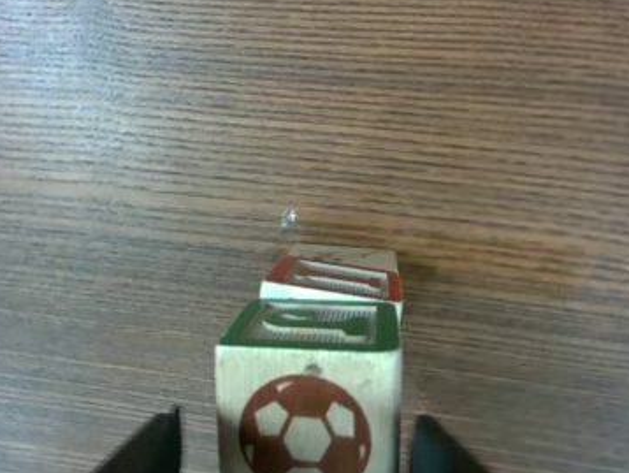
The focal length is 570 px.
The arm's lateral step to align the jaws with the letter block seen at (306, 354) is 0.2 cm to the right.
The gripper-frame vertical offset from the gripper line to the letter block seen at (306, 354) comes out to 1.7 cm up.
